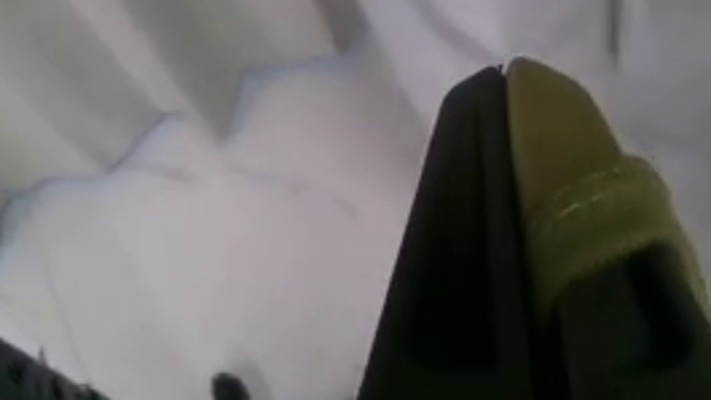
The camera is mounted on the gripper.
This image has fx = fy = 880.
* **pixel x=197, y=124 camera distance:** 4.5 ft
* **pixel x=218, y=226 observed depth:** 4.5 ft
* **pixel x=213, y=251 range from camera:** 4.5 ft
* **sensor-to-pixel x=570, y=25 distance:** 1.9 ft
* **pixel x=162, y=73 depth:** 4.2 ft
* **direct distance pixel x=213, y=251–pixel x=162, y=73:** 0.9 ft
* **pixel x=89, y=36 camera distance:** 4.1 ft
